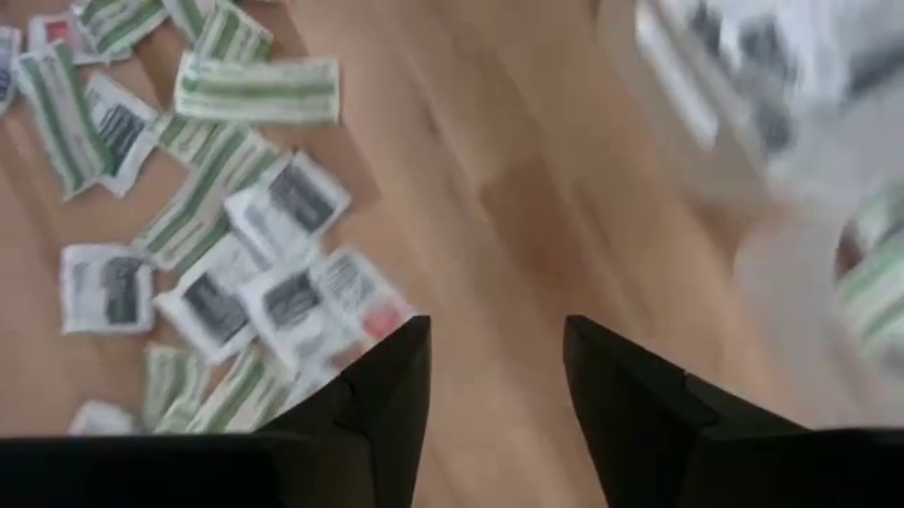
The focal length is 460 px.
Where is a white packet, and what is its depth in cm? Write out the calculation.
Position in the image: (105, 273)
Edges: (107, 244), (107, 332)
Size in pixels = 332 − 244 = 88 px
Actual size ≈ 4.8 cm
Distance = focal length × actual size ÷ size in pixels = 460 × 4.8 ÷ 88 = 25.1 cm
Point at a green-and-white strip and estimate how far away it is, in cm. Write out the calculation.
Position in the image: (79, 154)
Edges: (38, 51), (90, 183)
Size in pixels = √((90 − 38)² + (183 − 51)²) = 142 px
Actual size ≈ 8.2 cm
Distance = focal length × actual size ÷ size in pixels = 460 × 8.2 ÷ 142 = 26.6 cm
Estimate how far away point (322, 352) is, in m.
0.236
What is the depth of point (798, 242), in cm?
21.8
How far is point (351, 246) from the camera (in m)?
0.239
